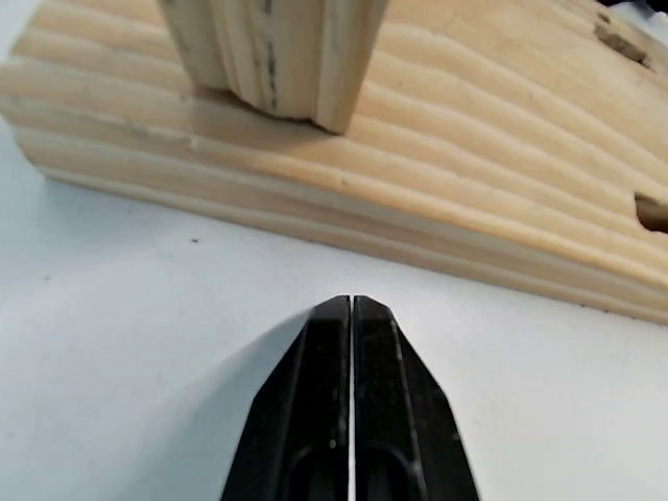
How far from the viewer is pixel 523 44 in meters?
0.118

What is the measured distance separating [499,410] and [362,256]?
0.069 metres

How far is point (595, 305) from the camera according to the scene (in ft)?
0.419

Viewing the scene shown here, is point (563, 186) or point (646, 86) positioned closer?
point (563, 186)

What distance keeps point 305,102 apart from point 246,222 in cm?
4.0

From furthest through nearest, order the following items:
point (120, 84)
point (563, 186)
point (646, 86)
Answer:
point (646, 86)
point (563, 186)
point (120, 84)

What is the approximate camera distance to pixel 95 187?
90 mm

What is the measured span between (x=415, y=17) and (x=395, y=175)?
5.9 centimetres

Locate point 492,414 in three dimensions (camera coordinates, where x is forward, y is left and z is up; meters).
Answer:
(0.105, -0.049, -0.046)

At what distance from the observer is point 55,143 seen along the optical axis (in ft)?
0.251

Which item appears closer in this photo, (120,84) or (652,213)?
(120,84)

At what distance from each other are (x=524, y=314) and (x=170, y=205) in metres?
0.128

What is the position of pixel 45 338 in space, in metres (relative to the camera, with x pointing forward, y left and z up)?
(0.079, 0.075, -0.016)

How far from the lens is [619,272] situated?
0.104 m

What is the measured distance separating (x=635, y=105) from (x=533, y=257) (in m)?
0.100

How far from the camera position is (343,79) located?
0.066 meters

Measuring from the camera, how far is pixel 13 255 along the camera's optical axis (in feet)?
0.257

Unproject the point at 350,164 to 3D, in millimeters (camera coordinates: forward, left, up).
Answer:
(81, -1, 28)

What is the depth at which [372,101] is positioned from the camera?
0.288 feet

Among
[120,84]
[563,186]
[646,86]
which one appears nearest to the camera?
[120,84]

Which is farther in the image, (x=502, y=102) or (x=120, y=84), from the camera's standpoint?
(x=502, y=102)

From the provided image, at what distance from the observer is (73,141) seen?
0.075m

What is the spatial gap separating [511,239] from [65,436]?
0.126 meters
